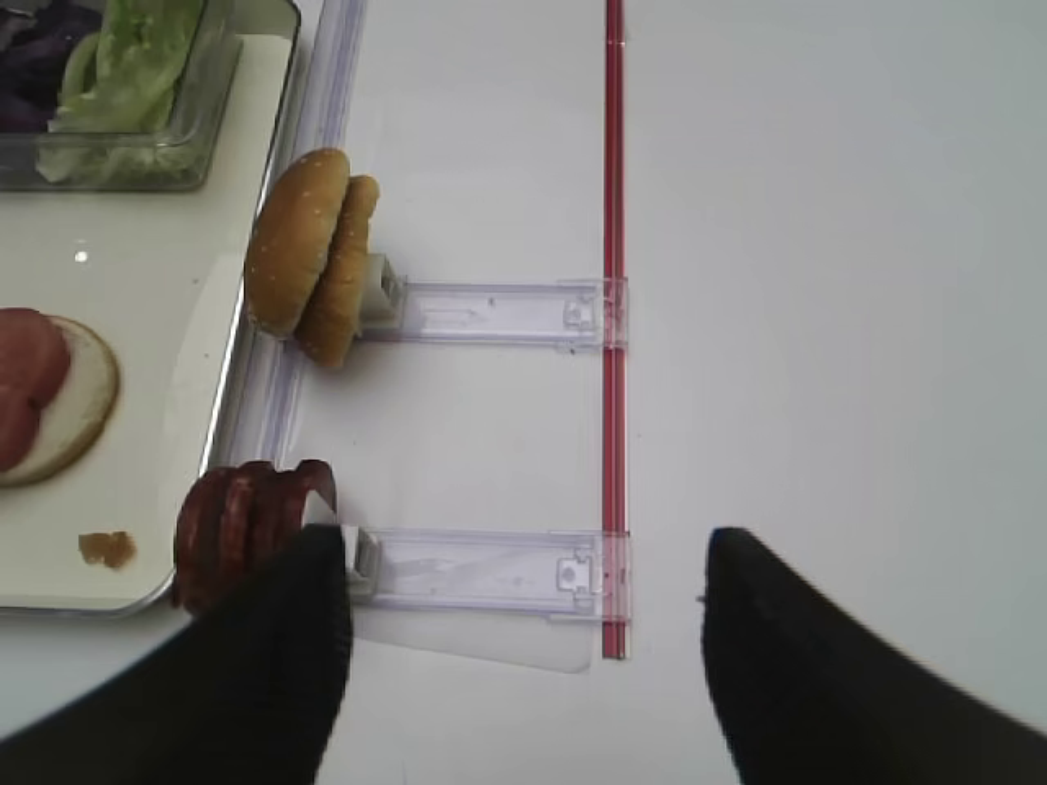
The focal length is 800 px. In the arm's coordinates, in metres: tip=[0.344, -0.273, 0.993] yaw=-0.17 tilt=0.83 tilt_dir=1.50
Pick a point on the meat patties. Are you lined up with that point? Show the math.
Meat patties: at (238, 524)
Spot straight below the gripper: (584, 692)
Gap right in the image ≈ -0.129 m
Gap up in the image ≈ 0.057 m
Image right, in the arm's axes = (cos(yaw), sin(yaw)) = (cos(-0.17), sin(-0.17)) = (0.986, -0.169)
Image up, in the arm's axes = (-sin(yaw), cos(yaw)) = (0.169, 0.986)
Move = gap right × image right + gap up × image up = -0.129 × (0.986, -0.169) + 0.057 × (0.169, 0.986) = (-0.118, 0.078) m
Target = tip + move = (0.344, -0.273) + (-0.118, 0.078) = (0.226, -0.195) m
Distance to move = √((-0.118)² + 0.078²) = 0.141 m
Lined up (within 0.02 m)? 0.141 ≥ 0.02, so no
